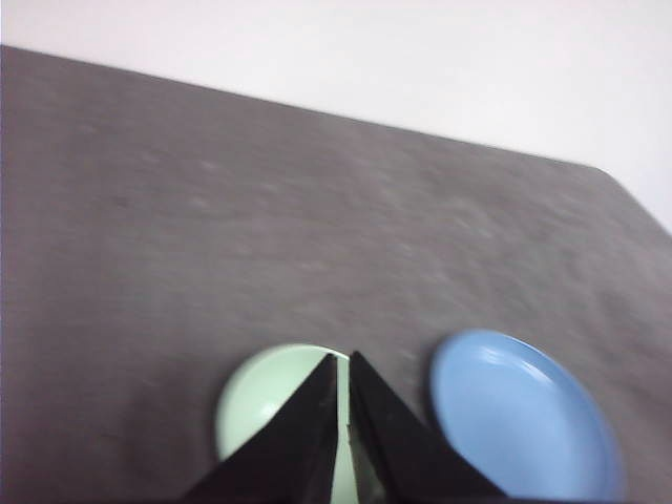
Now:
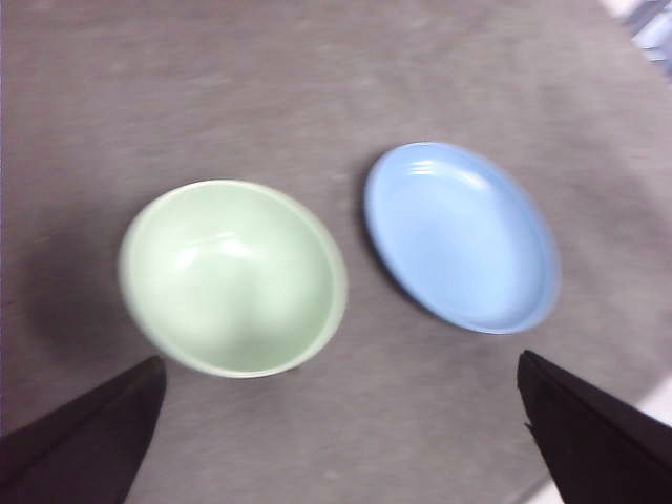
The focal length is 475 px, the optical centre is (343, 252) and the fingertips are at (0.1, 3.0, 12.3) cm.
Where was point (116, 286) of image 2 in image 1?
[205, 432]
